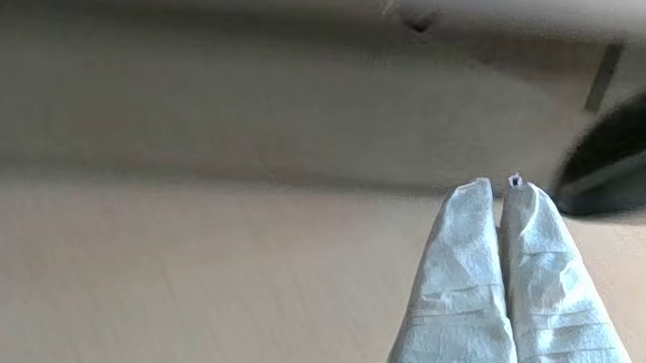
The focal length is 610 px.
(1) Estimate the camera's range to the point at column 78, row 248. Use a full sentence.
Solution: Seen from the camera, the point at column 78, row 248 lies at a depth of 39.1 cm.
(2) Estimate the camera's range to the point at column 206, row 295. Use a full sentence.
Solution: Seen from the camera, the point at column 206, row 295 lies at a depth of 38.6 cm.
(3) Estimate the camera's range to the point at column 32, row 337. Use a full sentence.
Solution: Seen from the camera, the point at column 32, row 337 lies at a depth of 38.1 cm.
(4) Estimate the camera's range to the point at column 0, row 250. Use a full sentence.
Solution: Seen from the camera, the point at column 0, row 250 lies at a depth of 39.0 cm.
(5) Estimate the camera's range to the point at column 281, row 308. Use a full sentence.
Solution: Seen from the camera, the point at column 281, row 308 lies at a depth of 38.5 cm.
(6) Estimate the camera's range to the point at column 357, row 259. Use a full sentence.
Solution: Seen from the camera, the point at column 357, row 259 lies at a depth of 39.1 cm.
